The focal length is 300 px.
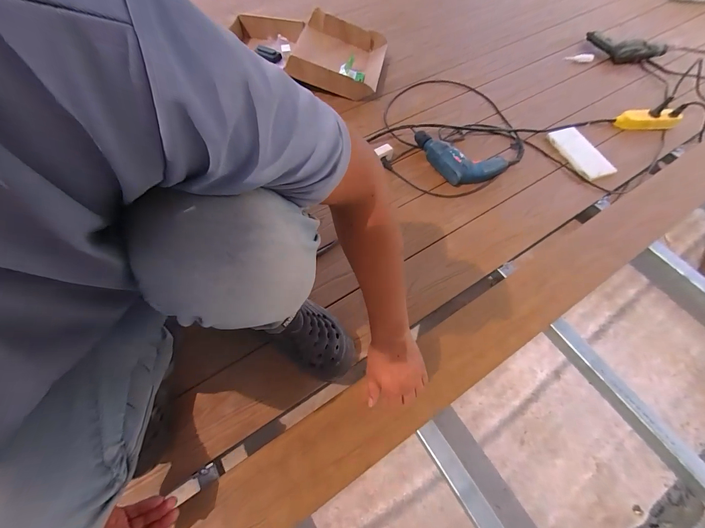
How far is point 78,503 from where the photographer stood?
221mm

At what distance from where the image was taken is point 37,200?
0.136 metres

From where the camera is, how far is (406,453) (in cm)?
69.3

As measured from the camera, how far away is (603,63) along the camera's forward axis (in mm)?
1131

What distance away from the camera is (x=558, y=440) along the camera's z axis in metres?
0.699

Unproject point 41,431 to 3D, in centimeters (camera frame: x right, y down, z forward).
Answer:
(-22.6, 12.1, 21.8)

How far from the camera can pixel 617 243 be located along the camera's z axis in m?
0.794

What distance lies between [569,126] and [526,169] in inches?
10.33

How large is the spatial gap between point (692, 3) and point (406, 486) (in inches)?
88.52

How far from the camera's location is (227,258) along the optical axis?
7.35 inches

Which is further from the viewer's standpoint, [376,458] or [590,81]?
[590,81]

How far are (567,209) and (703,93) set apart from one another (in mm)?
807

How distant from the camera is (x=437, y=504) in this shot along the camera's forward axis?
647mm

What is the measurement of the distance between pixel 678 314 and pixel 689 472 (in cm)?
46.3

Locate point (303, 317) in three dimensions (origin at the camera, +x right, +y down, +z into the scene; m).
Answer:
(-0.095, 0.104, 0.586)

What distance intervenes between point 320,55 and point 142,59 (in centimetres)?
124.1

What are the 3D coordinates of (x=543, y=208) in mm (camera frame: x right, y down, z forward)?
(526, -153, 823)

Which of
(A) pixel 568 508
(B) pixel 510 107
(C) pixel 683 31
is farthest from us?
(C) pixel 683 31

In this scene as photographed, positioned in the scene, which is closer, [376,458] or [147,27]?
[147,27]

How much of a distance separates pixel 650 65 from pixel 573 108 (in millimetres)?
462

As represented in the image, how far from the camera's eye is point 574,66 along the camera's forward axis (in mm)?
1133

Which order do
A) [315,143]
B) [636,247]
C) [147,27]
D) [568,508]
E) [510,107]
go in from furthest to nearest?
[510,107] > [636,247] > [568,508] > [315,143] > [147,27]

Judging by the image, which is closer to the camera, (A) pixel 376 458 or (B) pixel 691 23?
(A) pixel 376 458
